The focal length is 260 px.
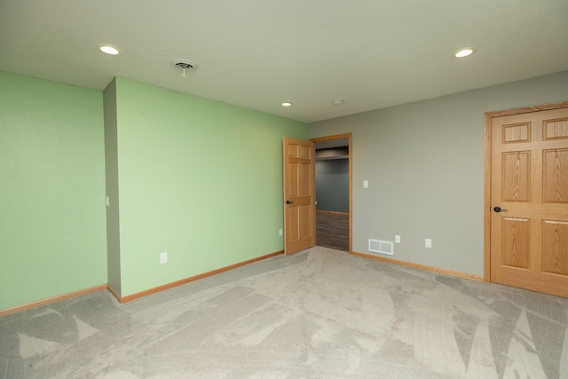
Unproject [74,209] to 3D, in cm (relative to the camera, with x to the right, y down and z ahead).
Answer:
(-240, 23, 297)

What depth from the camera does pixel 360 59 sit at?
2416mm

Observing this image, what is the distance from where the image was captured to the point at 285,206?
4.51 metres

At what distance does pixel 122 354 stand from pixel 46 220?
71.7 inches

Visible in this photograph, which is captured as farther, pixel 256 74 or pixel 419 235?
pixel 419 235

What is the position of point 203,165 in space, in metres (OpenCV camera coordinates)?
(-1.09, -0.32, 3.52)

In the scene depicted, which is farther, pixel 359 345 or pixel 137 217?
pixel 137 217

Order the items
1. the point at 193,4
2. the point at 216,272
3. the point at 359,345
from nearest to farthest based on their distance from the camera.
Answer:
the point at 193,4
the point at 359,345
the point at 216,272

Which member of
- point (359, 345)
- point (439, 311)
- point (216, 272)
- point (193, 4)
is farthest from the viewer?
point (216, 272)

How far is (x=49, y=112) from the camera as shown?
110 inches

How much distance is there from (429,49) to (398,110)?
1.78 meters

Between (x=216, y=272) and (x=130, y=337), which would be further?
(x=216, y=272)

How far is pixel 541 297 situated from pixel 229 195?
3889mm

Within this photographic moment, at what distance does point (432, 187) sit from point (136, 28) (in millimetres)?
3821

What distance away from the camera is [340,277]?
11.4 ft

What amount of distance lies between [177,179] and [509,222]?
4.10 m

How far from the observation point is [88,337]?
2.18m

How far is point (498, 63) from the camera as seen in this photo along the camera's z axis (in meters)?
2.54

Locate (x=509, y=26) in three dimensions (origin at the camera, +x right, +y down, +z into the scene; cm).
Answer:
(167, -121, 192)

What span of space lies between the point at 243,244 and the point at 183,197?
1239 mm

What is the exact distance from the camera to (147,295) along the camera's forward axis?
2992 mm

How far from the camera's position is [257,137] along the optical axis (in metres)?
4.25

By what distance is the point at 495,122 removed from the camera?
3199 millimetres
